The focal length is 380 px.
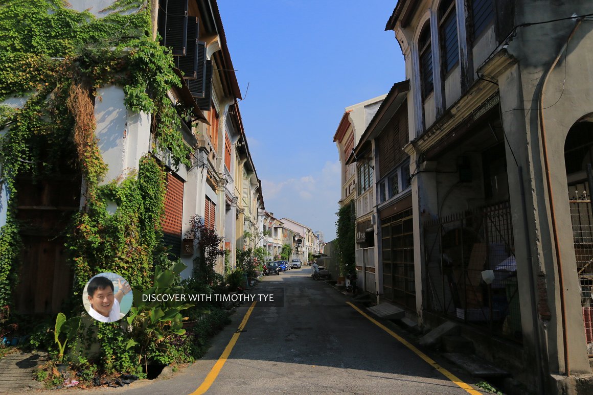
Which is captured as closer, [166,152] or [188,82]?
[166,152]

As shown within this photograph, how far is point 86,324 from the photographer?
20.6 ft

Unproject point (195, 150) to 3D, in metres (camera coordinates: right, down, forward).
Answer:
(-3.17, -1.45, 11.94)

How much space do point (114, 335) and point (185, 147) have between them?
16.0ft

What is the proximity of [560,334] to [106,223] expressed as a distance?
694cm

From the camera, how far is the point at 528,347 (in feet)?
17.6

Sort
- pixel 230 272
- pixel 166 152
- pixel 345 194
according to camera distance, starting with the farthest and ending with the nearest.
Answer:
pixel 345 194
pixel 230 272
pixel 166 152

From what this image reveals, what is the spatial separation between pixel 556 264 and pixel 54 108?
851 cm

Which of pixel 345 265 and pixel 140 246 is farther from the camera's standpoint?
pixel 345 265

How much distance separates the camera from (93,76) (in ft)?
22.9

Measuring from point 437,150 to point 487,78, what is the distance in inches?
114

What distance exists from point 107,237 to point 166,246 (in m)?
3.47

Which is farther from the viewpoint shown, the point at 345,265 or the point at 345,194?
the point at 345,194

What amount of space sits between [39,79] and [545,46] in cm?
868

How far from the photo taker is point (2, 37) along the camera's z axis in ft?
23.8

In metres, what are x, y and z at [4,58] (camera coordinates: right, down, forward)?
(-5.45, -2.60, 7.12)

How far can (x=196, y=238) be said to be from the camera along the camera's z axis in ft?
38.2

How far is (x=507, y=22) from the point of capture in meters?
6.04

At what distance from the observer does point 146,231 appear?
7.25m

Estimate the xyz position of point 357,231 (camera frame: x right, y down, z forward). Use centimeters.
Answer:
(321, 180, 2005)

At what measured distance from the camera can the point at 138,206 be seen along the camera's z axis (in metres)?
6.97

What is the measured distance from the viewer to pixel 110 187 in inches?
260

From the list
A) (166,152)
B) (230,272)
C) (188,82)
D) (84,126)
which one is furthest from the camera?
(230,272)
